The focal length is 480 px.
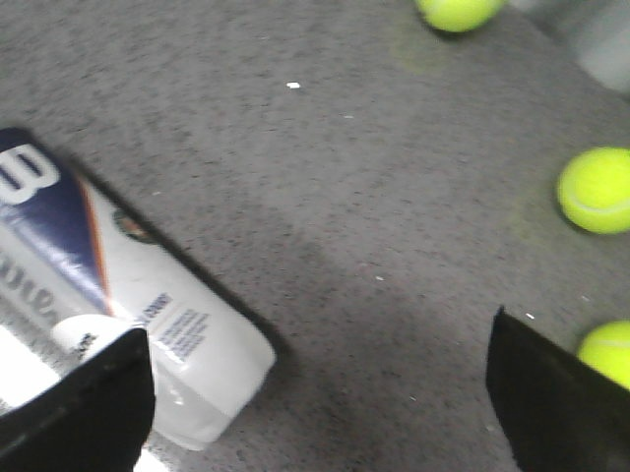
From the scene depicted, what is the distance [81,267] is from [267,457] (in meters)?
0.17

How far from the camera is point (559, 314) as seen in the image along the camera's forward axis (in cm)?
38.2

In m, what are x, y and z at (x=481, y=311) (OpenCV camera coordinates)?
(0.128, 0.066, 0.368)

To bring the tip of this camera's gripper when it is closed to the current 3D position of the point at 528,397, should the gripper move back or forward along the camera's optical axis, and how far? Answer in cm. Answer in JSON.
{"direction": "back", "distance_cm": 2.1}

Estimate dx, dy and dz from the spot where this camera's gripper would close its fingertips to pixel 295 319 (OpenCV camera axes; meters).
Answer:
(-0.014, 0.034, 0.221)

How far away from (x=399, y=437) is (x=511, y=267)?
156 millimetres

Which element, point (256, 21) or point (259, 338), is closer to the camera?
point (259, 338)

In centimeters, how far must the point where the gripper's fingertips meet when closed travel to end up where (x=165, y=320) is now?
15.9

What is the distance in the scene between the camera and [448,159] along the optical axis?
399mm

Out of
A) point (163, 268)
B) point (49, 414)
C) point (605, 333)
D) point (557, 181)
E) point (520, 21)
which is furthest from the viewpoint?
point (520, 21)

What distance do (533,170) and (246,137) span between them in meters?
0.24

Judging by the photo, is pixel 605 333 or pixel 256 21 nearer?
pixel 605 333

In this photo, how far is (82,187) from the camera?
0.909 feet

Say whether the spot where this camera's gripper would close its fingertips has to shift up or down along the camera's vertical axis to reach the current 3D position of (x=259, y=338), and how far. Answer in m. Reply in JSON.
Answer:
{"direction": "down", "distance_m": 0.033}

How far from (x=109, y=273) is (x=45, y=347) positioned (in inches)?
3.68

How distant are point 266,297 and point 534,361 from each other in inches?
10.13

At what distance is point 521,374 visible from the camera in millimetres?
98

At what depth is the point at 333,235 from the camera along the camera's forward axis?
1.182ft

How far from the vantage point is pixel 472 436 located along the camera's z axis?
1.120ft

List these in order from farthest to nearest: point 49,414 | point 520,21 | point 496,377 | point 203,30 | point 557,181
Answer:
point 520,21 > point 557,181 > point 203,30 > point 496,377 > point 49,414

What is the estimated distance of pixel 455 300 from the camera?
1.201 ft

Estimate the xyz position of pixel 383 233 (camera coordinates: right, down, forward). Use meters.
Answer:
(0.054, 0.007, 0.369)

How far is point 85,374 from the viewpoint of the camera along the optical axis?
0.299 feet

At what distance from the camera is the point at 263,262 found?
1.129 ft

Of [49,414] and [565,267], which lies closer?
[49,414]

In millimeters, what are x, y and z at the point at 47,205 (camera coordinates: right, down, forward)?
(-140, -10, 259)

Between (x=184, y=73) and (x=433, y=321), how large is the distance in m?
0.26
